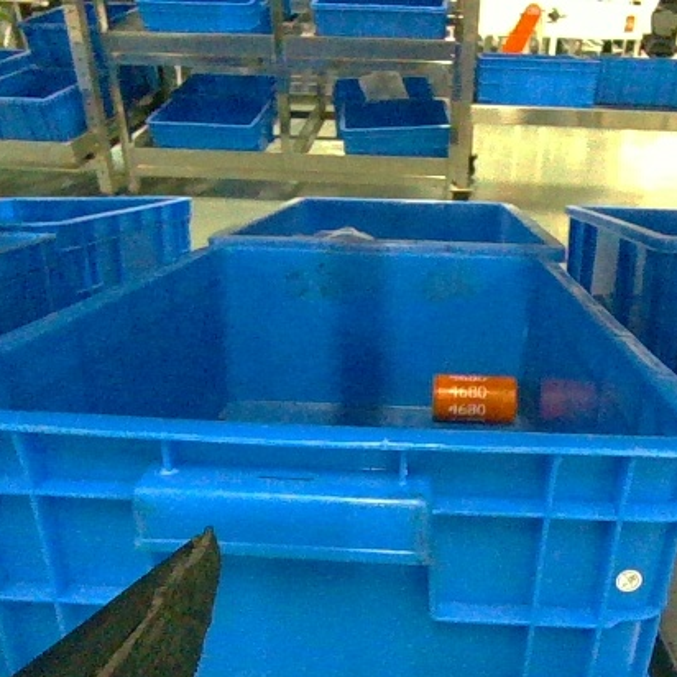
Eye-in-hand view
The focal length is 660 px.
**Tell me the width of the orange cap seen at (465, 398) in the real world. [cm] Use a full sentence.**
To fit around the orange cap seen at (465, 398), the fingers should spread 4.1 centimetres.

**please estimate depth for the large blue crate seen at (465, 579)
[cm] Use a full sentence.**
The camera sees the large blue crate seen at (465, 579) at a depth of 25.2 centimetres.

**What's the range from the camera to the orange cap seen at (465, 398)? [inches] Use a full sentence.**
The distance between the lens and the orange cap seen at (465, 398) is 23.9 inches.

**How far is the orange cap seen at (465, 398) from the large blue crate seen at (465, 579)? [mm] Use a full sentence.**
The Euclidean distance from the orange cap seen at (465, 398) to the large blue crate seen at (465, 579) measures 365 millimetres.

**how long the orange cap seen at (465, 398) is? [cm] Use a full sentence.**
A ruler laid along the orange cap seen at (465, 398) would read about 7.6 centimetres.

